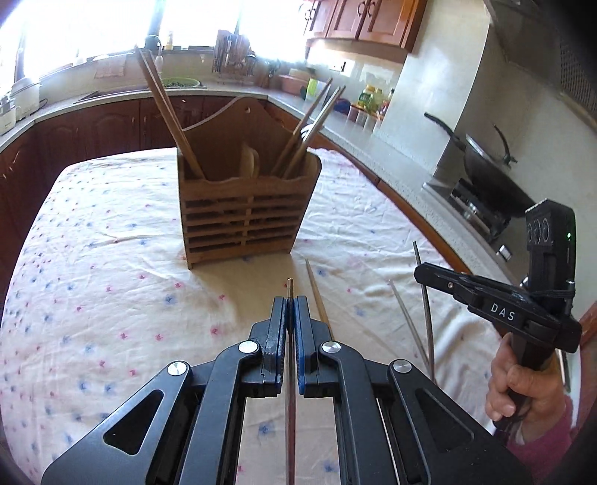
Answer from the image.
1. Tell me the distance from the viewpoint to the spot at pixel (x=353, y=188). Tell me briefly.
21 in from the camera.
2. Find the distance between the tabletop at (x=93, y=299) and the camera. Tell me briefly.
The depth is 7 in.
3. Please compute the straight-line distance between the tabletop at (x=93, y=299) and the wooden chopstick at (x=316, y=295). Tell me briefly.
I'd say 11 in.
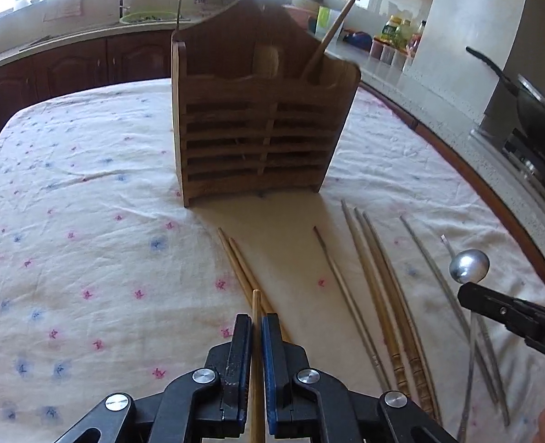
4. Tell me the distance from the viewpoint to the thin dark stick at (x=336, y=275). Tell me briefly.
9 in from the camera.
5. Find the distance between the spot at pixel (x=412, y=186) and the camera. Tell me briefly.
The depth is 14 in.
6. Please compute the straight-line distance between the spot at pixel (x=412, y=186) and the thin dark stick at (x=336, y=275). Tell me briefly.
I'd say 8 in.
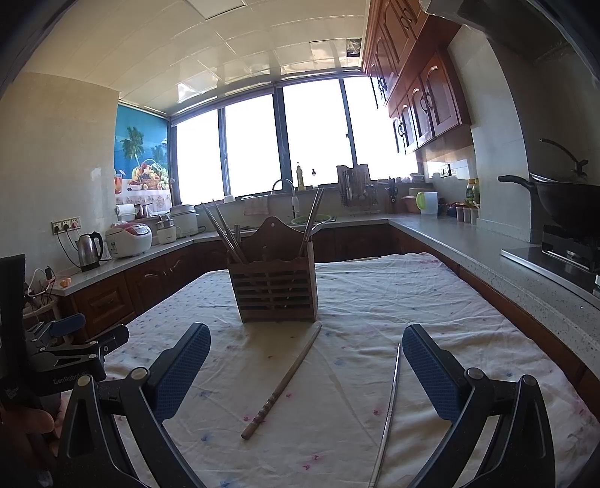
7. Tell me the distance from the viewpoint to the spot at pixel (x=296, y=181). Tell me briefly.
80 in from the camera.
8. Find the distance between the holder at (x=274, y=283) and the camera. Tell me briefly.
The depth is 15 in.
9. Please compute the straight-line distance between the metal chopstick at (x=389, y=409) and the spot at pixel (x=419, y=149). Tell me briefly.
I'd say 63 in.
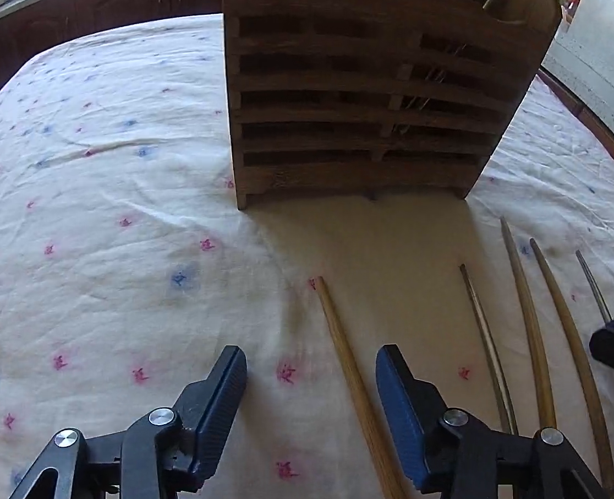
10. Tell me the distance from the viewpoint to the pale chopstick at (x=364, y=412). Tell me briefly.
5 in from the camera.
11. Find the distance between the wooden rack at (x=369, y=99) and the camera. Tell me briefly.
The depth is 5 in.
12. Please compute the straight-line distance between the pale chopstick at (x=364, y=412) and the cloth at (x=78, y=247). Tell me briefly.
I'd say 6 in.
